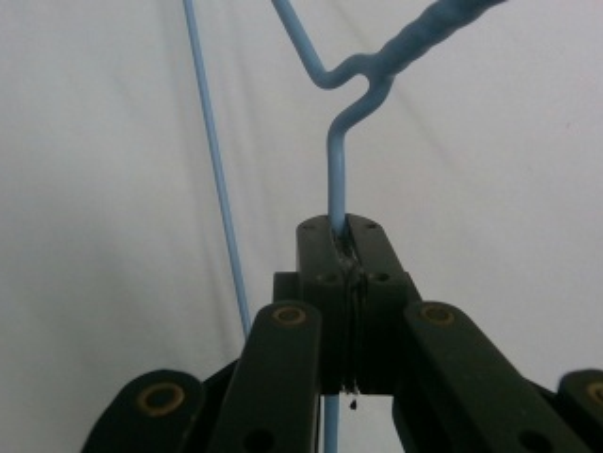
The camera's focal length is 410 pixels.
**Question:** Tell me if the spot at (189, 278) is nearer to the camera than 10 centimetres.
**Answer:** No

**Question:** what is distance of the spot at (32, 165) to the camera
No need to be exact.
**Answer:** About 20 centimetres

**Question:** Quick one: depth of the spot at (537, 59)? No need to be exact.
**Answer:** About 24 centimetres

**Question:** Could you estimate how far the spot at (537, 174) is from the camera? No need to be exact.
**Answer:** About 24 centimetres

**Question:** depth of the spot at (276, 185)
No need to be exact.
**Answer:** About 22 centimetres

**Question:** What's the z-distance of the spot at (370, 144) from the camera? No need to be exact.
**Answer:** About 23 centimetres

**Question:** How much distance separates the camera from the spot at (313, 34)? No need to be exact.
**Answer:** About 23 centimetres

